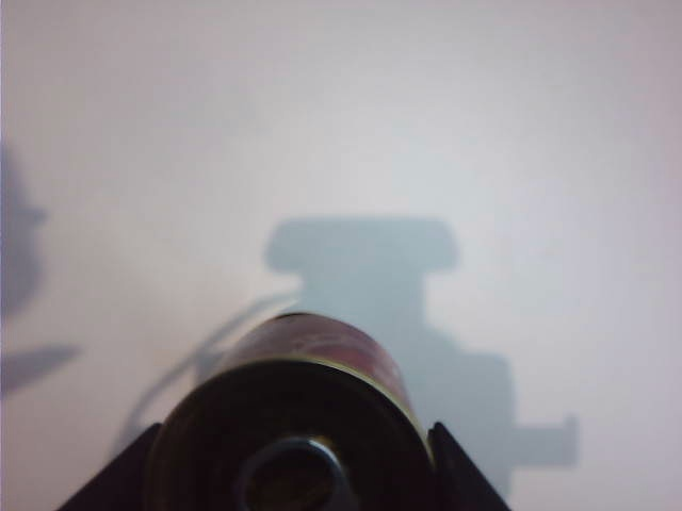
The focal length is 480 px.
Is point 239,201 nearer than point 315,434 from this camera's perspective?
No

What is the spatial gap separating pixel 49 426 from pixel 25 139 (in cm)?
13.8

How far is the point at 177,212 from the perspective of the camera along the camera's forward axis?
0.232 meters

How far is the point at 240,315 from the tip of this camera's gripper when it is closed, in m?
0.133

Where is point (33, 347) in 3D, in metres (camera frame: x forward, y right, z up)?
(0.220, -0.142, -0.042)

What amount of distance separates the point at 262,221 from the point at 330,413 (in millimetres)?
152

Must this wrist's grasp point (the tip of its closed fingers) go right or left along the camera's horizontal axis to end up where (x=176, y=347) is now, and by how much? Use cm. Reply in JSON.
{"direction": "left", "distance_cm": 6.8}

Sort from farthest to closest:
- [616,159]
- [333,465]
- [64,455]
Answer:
1. [616,159]
2. [64,455]
3. [333,465]

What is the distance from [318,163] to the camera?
0.237m

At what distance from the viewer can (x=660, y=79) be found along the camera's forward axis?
245 millimetres

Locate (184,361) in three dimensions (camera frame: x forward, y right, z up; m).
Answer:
(0.218, -0.073, -0.048)

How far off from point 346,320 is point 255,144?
9.8 cm

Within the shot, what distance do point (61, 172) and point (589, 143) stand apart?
10.17 inches

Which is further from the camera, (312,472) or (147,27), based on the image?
(147,27)

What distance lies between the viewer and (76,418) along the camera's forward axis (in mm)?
213

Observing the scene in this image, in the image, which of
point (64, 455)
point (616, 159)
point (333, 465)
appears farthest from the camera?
point (616, 159)

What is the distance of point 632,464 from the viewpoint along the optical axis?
0.685 ft

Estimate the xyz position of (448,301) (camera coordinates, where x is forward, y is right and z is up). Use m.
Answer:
(0.223, 0.046, -0.022)

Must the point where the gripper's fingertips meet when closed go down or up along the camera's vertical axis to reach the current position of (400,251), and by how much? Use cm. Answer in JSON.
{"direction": "up", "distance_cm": 3.8}

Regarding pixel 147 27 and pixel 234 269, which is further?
pixel 147 27

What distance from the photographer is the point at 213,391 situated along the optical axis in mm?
89

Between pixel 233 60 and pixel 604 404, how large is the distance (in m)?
0.240

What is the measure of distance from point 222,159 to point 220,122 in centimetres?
1.9

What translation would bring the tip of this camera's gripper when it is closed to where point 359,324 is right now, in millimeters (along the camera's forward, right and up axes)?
(126, 15, 5)

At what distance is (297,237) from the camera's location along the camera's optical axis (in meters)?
0.230

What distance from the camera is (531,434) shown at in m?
0.211

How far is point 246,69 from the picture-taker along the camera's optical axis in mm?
248
